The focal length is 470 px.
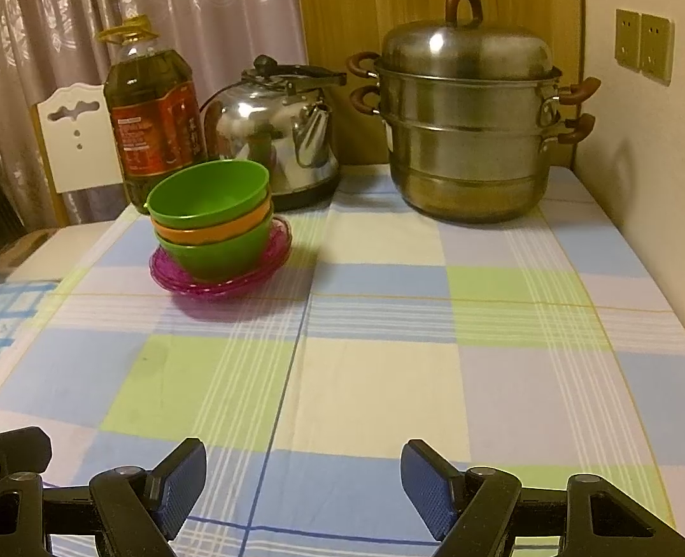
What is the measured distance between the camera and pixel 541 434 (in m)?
0.374

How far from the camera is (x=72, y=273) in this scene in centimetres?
66.5

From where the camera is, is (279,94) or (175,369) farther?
(279,94)

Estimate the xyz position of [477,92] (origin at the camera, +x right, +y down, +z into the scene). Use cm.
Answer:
(17.7, -24.3, 57.1)

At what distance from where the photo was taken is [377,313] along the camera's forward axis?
1.751 ft

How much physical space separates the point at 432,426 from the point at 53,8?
206.2 centimetres

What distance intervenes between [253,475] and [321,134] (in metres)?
0.488

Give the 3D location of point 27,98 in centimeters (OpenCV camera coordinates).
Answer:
(-136.1, -84.8, 166.5)

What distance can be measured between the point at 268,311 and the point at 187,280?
0.107 m

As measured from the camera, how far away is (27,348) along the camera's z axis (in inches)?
20.31

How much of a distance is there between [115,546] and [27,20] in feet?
7.335

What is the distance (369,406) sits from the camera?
42.0 centimetres

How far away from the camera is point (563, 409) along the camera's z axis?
0.394 m

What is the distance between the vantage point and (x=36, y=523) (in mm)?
58

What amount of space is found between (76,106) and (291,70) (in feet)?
3.620

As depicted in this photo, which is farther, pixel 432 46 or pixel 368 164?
pixel 368 164

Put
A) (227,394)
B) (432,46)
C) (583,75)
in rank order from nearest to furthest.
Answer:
1. (227,394)
2. (432,46)
3. (583,75)

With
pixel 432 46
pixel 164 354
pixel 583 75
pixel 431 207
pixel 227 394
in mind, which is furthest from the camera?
pixel 583 75

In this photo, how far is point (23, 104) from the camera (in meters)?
1.712

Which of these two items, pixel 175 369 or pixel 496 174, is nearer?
pixel 175 369

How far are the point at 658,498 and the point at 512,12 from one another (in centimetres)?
77.3

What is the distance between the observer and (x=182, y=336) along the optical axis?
522 millimetres

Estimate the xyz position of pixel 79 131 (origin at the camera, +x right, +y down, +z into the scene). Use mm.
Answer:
(-932, -559, 1480)
